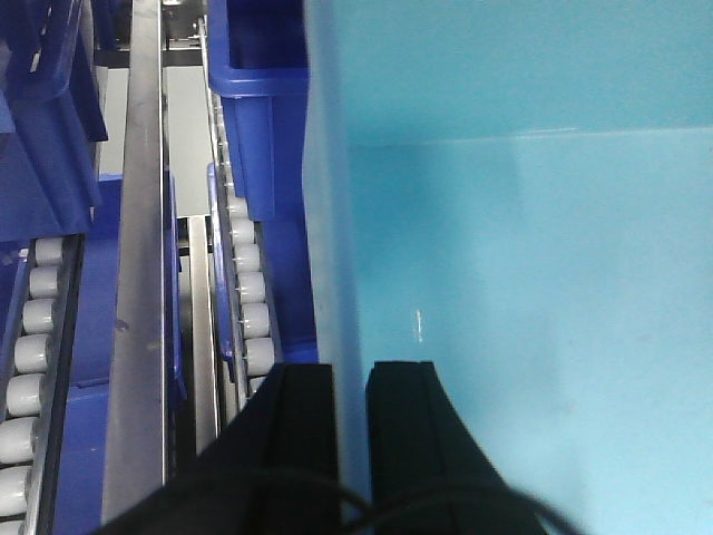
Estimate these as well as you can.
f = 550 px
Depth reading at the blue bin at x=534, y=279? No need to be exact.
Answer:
about 8 inches
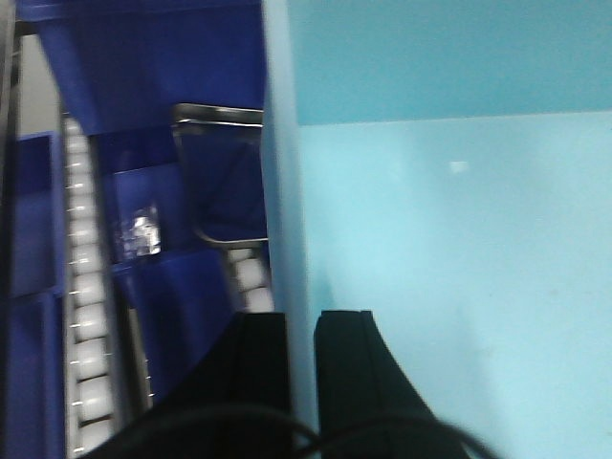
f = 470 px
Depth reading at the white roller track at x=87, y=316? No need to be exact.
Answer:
about 17 inches
